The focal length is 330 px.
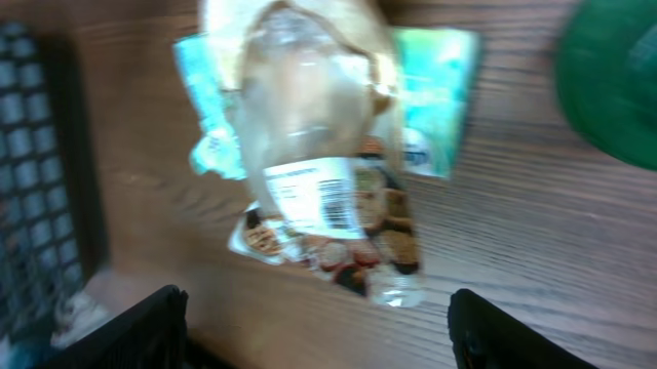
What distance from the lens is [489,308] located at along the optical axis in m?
0.080

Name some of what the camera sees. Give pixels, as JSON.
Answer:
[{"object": "round green lid", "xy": [616, 77]}]

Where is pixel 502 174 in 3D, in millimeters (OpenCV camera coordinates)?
(99, -5, 185)

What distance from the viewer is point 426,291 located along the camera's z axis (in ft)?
0.743

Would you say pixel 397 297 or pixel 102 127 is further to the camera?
pixel 102 127

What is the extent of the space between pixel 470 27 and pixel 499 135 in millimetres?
60

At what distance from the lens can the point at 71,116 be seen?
0.399m

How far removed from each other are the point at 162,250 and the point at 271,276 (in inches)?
6.75

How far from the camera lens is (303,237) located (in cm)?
17.3

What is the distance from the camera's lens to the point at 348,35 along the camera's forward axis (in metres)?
0.158

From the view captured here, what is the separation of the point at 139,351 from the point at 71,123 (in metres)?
0.443

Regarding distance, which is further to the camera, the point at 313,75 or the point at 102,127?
the point at 102,127

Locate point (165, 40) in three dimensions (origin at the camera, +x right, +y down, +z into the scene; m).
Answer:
(-0.148, -0.132, 0.306)

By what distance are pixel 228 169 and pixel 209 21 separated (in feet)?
0.399

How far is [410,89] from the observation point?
171mm

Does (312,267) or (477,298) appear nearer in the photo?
(477,298)

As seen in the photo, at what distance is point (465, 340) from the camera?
0.087 metres

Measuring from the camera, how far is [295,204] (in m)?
0.164
